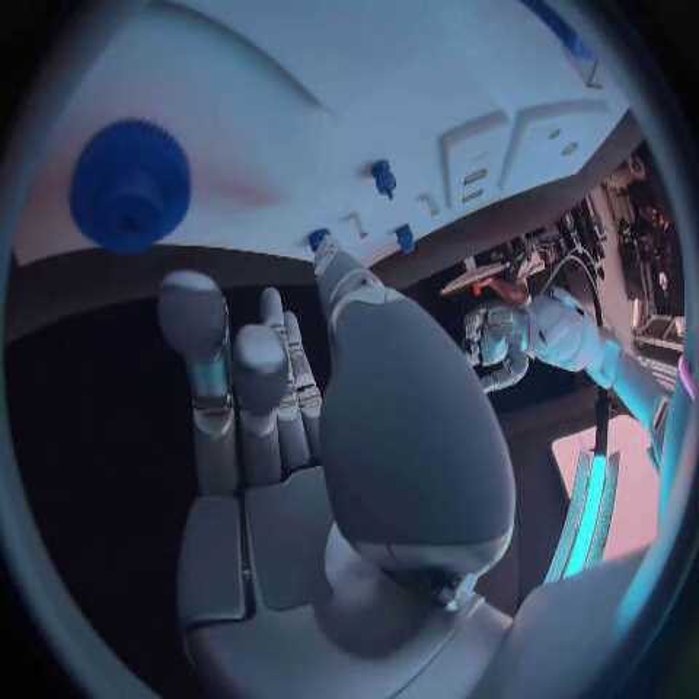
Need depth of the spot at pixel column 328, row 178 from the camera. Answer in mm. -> 110 millimetres.
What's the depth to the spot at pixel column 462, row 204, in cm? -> 17.8 centimetres.
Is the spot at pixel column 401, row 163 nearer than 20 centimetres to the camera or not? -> Yes.
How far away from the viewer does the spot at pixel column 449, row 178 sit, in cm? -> 12.9 centimetres.
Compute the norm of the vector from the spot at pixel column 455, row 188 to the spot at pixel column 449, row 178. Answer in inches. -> 0.8 inches.
